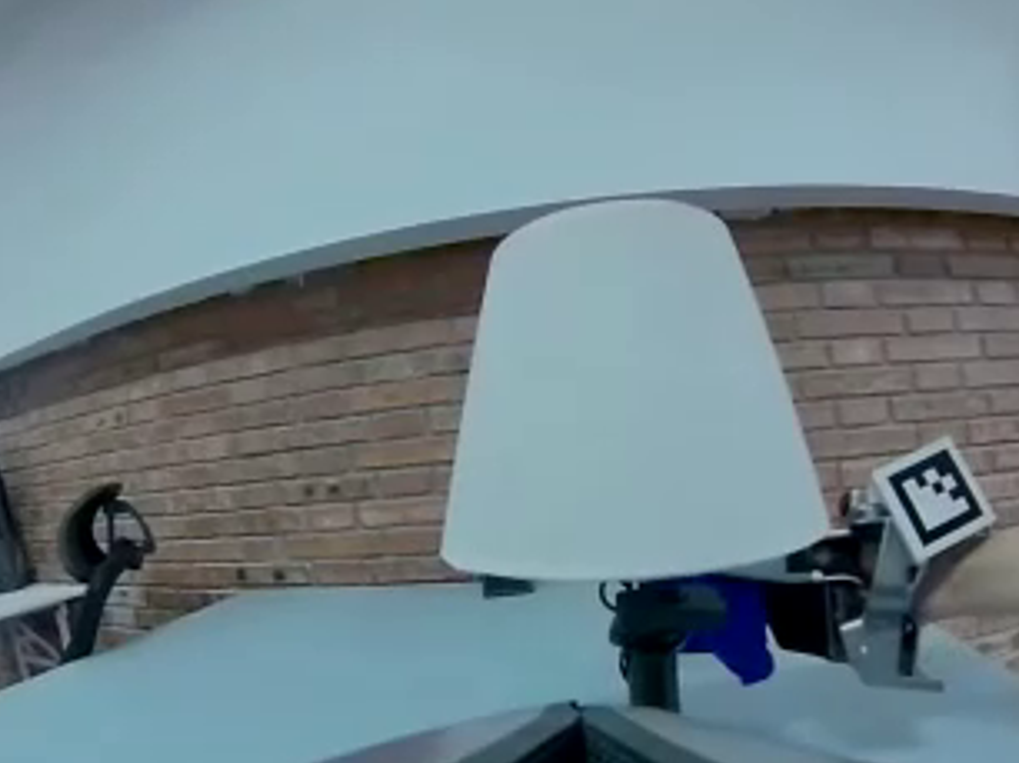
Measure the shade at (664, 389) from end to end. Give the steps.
Physical size ≈ 15.4 cm
Edge pixels: (471, 389), (787, 389)
Size in the image = 787 - 471 = 316 px
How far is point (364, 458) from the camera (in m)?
0.996
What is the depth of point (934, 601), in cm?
29.1
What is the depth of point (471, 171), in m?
0.827
